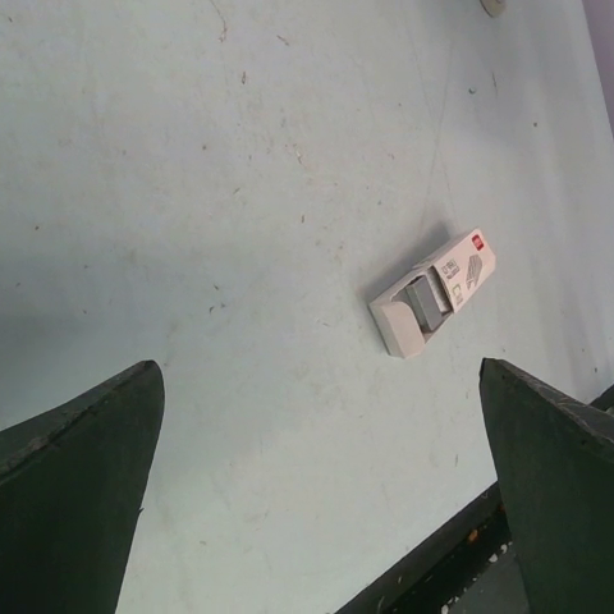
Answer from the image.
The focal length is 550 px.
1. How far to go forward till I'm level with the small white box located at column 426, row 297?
3.9 in.
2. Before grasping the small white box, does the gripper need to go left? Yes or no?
No.
